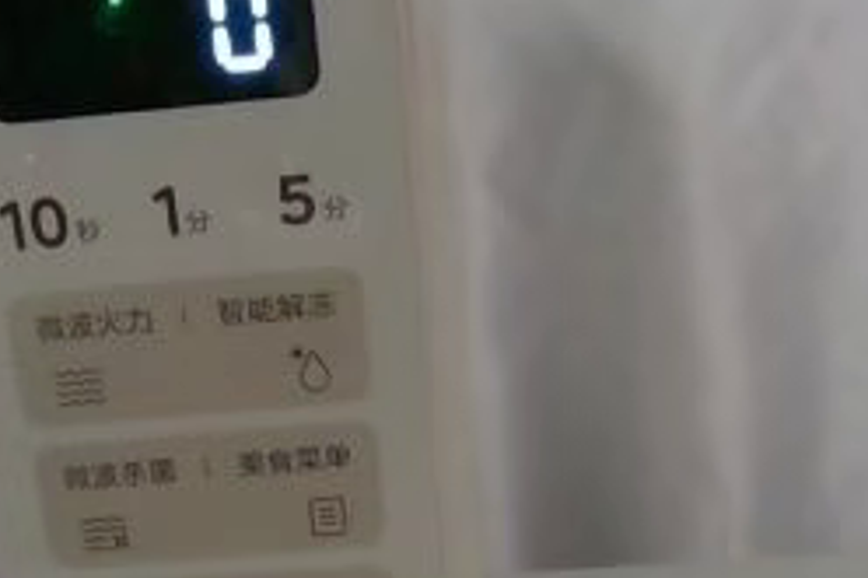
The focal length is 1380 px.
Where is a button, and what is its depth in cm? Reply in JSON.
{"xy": [225, 345], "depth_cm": 22.7}
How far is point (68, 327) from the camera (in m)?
0.226
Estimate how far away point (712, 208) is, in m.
0.559
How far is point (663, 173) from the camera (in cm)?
55.5
